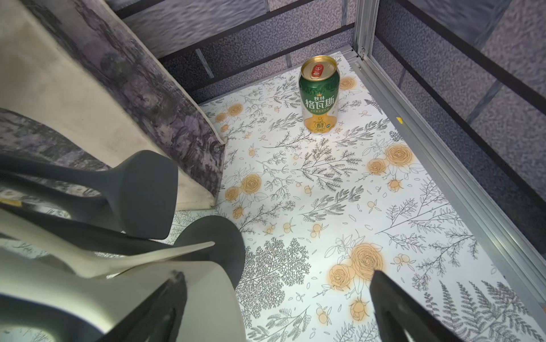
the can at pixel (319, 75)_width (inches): 2.4
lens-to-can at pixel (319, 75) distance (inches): 11.6
